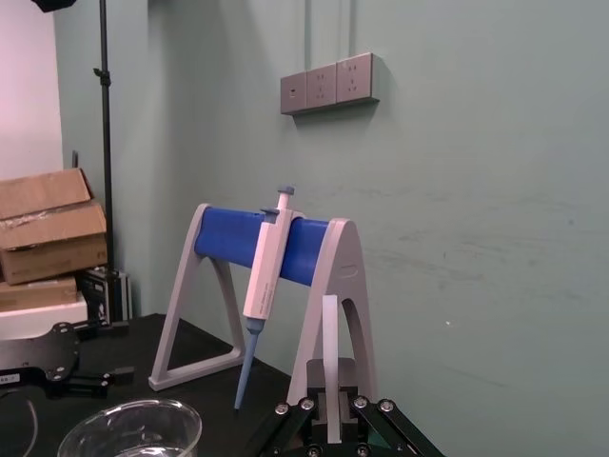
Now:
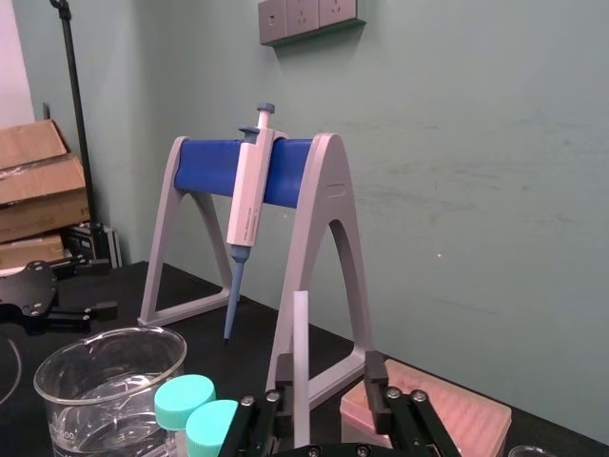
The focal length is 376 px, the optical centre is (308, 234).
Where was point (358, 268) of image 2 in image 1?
[367, 344]
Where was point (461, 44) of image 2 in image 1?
[468, 125]
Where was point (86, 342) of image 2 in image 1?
[105, 413]
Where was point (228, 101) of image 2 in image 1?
[248, 161]
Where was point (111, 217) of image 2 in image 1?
[126, 262]
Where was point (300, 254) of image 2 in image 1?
[313, 332]
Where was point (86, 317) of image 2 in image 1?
[104, 383]
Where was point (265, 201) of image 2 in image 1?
[281, 276]
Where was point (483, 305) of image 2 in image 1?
[493, 376]
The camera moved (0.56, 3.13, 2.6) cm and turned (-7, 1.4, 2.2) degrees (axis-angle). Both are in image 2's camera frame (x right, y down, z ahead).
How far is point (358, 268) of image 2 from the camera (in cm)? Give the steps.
In image 1: (367, 344)
Lens distortion: small
Without the rotation = (367, 344) rotated by (7, -1.4, -2.2) degrees = (359, 293)
Shift in y = 293 - 268 = 25 px
Pixels from centre = 293 - 234 = 59 px
Depth = (focal length * move down - pixels from centre * move ahead) / shift = (376 * 3.13 - 59 * 2.6) / 25 = (1176.88 - 153.4) / 25 = 1023.48 / 25 = 40.9 cm
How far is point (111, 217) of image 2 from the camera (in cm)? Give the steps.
In image 1: (126, 262)
Lens distortion: small
Without the rotation = (126, 262) rotated by (7, -1.4, -2.2) degrees = (115, 223)
Shift in y = 223 - 217 = 6 px, too small to triangulate
Estimated depth ~ 168.6 cm
